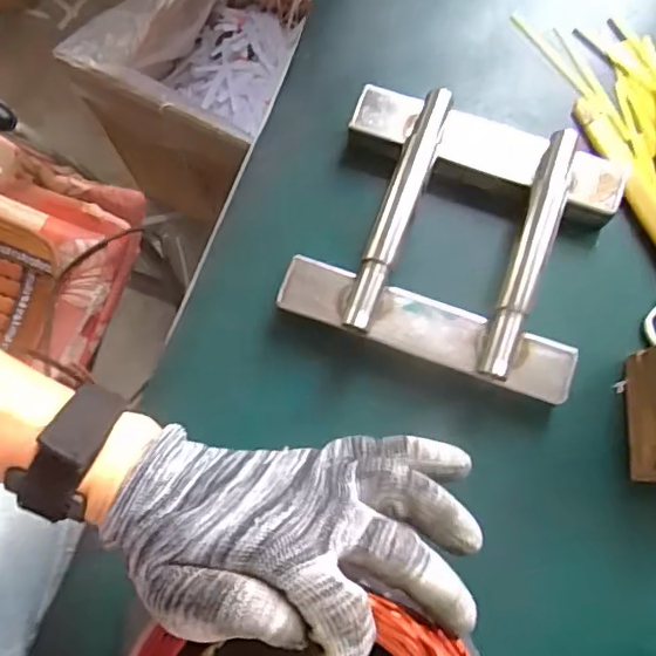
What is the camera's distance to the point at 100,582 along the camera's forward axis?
0.41 metres

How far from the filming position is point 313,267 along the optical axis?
0.44 m

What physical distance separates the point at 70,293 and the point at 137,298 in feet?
1.67

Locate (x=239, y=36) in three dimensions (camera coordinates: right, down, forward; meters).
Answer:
(-0.147, -0.485, 1.093)

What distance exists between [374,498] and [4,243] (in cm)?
56.3

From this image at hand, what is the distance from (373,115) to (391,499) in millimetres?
306

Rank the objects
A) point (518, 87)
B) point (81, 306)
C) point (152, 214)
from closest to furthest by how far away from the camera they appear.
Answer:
point (518, 87) < point (81, 306) < point (152, 214)

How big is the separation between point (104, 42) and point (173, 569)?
0.83 meters

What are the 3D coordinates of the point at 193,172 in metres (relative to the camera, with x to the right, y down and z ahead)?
(-0.218, -0.253, 1.068)

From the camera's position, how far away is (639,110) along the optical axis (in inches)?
19.42

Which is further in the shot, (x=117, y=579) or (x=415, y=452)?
(x=117, y=579)

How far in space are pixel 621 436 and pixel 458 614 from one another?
241mm

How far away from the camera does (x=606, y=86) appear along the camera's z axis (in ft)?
1.65

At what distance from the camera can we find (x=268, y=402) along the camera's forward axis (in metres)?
0.46

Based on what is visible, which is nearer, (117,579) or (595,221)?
(117,579)

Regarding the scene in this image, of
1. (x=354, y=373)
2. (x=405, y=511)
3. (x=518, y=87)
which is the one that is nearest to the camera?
(x=405, y=511)

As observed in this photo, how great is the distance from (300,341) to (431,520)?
0.686ft

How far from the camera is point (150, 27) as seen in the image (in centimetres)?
89.1

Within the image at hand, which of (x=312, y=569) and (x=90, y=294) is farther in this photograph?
(x=90, y=294)

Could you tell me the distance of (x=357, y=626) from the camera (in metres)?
0.23

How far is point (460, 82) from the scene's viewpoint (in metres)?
0.51

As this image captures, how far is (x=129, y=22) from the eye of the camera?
35.20 inches

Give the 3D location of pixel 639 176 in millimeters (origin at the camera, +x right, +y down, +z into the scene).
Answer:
(218, -106, 461)
